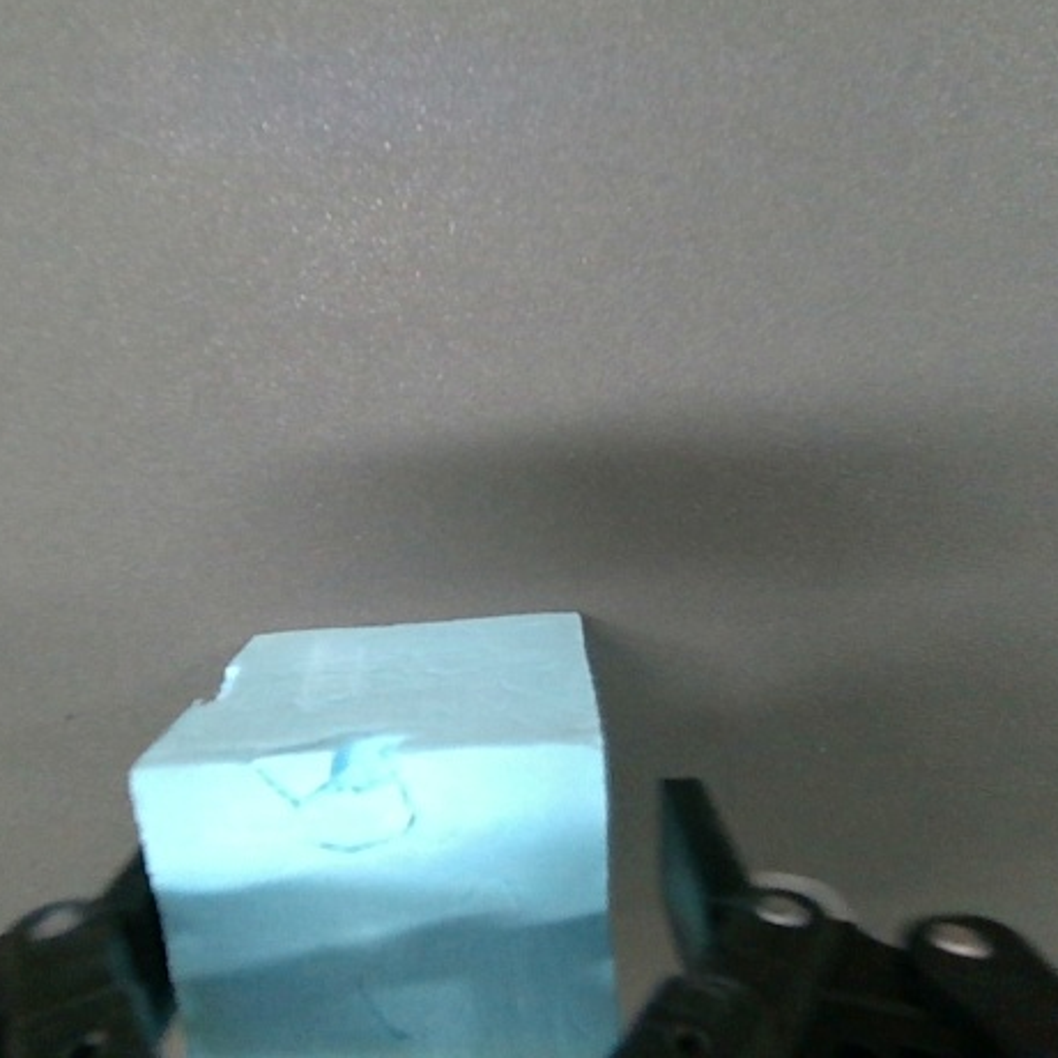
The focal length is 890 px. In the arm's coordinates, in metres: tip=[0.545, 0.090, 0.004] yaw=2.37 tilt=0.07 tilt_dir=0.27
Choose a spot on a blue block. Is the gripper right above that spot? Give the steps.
Blue block: at (373, 826)
Where the gripper would land: (450, 852)
Offset right in the image ≈ -0.004 m
Offset up in the image ≈ 0.033 m
Image right, in the arm's axes = (cos(yaw), sin(yaw)) = (cos(2.37), sin(2.37)) = (-0.717, 0.697)
Image up, in the arm's axes = (-sin(yaw), cos(yaw)) = (-0.697, -0.717)
Move = offset right * image right + offset up * image up = -0.004 * (-0.717, 0.697) + 0.033 * (-0.697, -0.717) = (-0.020, -0.026) m
New position = tip + move = (0.545, 0.090) + (-0.020, -0.026) = (0.525, 0.064) m
Distance to move = sqrt((-0.020)^2 + (-0.026)^2) = 0.033 m
Lined up (within 0.02 m)? 0.033 >= 0.02, so no
